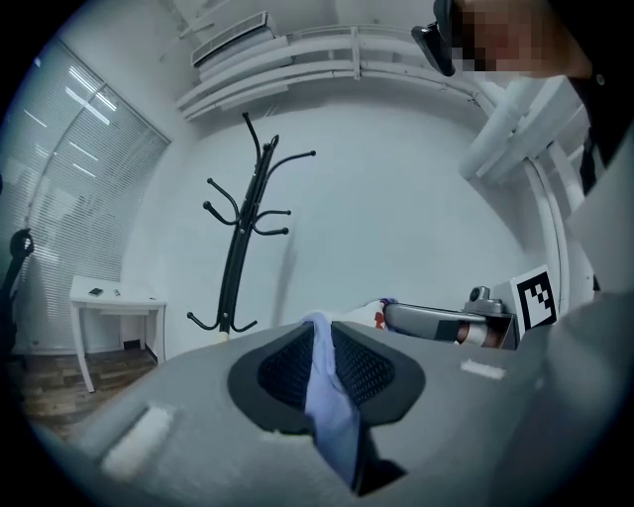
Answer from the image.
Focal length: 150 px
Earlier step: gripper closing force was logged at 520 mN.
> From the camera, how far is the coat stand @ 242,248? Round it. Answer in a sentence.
That's 40 cm.
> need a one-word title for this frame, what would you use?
Gripper
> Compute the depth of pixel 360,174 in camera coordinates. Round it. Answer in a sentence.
I'd say 80 cm.
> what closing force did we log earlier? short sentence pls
The logged closing force was 520 mN.
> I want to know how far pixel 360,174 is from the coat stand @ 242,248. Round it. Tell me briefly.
roughly 75 cm
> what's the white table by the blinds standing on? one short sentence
The white table is standing on a wood-look floor.
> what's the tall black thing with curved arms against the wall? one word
Rack
